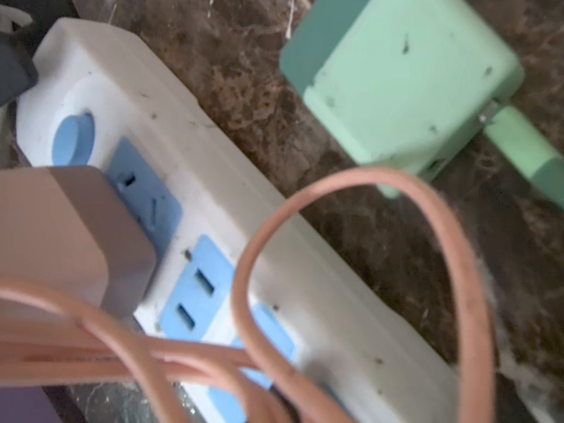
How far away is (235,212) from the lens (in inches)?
4.59

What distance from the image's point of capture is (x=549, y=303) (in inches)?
3.50

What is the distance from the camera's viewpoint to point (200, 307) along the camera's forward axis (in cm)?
12.2

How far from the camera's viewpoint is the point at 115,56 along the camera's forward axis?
149 millimetres

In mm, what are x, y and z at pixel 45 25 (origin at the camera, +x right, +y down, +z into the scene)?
(-88, -69, 180)

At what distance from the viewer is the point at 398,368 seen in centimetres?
9.9

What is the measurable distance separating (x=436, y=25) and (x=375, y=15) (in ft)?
0.046

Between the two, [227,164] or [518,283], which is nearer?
[518,283]

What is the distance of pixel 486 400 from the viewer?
57mm

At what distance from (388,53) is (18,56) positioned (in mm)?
118

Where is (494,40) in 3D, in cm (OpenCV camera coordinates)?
(4.1, -3.1, 7.0)

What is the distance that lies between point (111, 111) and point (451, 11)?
10.7 centimetres

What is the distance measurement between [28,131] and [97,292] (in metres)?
0.077

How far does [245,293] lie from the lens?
97 millimetres

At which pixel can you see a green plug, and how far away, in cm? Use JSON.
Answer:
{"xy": [407, 71], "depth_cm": 8.0}

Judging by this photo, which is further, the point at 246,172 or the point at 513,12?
the point at 246,172

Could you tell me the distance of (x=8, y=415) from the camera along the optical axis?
23.6 centimetres

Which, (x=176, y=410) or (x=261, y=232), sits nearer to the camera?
(x=176, y=410)

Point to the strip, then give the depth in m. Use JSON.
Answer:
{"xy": [199, 141], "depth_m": 0.134}
